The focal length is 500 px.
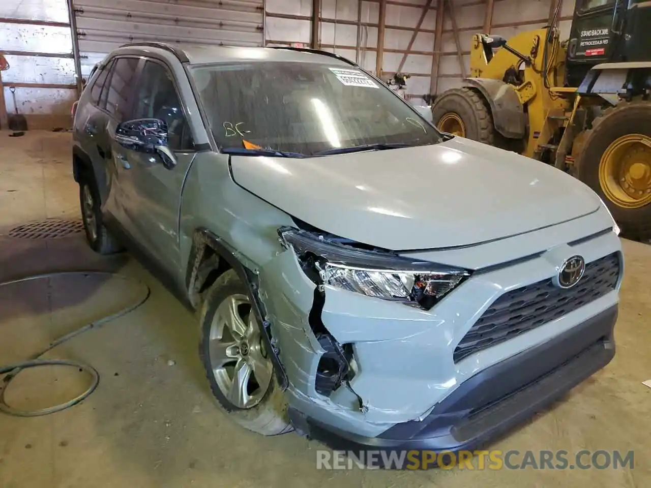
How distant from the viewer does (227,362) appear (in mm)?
2279

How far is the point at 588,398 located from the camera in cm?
254

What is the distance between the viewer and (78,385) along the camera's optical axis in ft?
8.36

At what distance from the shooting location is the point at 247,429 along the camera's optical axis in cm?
222

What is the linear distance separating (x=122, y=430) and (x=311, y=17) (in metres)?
13.8

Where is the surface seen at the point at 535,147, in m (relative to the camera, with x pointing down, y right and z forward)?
(-1.29, 2.79, 6.70)

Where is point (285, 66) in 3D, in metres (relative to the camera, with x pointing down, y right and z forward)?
(-0.99, -0.22, 2.80)

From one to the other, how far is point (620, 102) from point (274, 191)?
4676mm

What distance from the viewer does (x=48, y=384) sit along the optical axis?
2545 mm

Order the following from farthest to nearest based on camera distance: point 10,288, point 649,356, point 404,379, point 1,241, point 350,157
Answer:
1. point 1,241
2. point 10,288
3. point 649,356
4. point 350,157
5. point 404,379

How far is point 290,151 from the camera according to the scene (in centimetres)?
231

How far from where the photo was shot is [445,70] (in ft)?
51.0

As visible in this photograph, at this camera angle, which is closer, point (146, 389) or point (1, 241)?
point (146, 389)

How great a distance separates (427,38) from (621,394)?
14874mm

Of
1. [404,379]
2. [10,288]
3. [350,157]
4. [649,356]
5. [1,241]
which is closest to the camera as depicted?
[404,379]

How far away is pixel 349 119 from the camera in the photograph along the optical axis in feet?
8.79

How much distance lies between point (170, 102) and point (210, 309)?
1.12m

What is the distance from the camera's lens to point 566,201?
208 centimetres

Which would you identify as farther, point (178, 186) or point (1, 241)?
point (1, 241)

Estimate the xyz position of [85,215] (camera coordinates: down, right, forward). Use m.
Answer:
(-0.24, -2.06, 4.34)

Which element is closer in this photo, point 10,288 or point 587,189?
point 587,189

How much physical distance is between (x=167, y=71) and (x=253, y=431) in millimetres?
1869

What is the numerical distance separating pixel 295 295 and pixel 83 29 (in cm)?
1294
